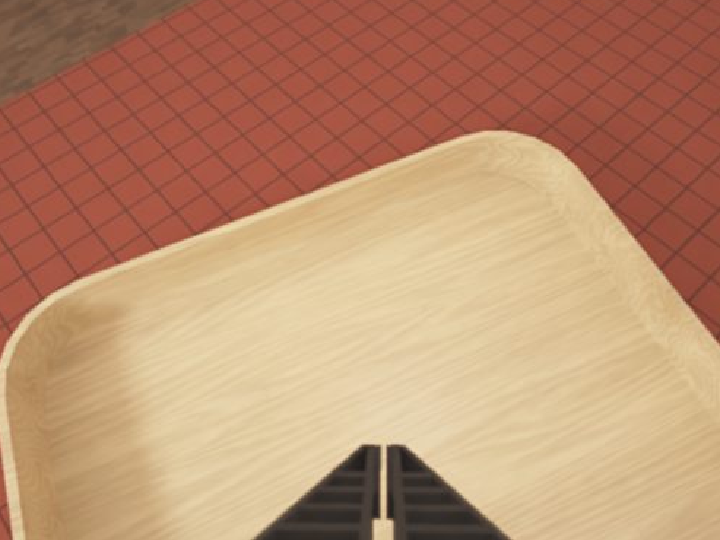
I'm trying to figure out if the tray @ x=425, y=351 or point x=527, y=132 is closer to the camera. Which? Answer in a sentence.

In the depth comparison of the tray @ x=425, y=351 and point x=527, y=132, the closer one is the tray @ x=425, y=351.

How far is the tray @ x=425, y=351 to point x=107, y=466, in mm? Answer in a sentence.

Measured point to point, the tray @ x=425, y=351 and point x=107, y=466 are 140 mm apart.

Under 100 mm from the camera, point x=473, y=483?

No.

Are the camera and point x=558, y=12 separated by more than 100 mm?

Yes.

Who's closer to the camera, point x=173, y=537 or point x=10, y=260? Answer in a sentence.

When point x=173, y=537 and point x=10, y=260 are compared by distance to the camera, the closer is point x=173, y=537.

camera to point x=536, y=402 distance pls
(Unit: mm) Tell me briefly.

Looking through the camera, point x=536, y=402 is about 222 mm away.

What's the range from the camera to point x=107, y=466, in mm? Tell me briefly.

Point x=107, y=466 sits 217 mm from the camera.

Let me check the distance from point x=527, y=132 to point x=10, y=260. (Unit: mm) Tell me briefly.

Point x=527, y=132 and point x=10, y=260 are 278 mm apart.

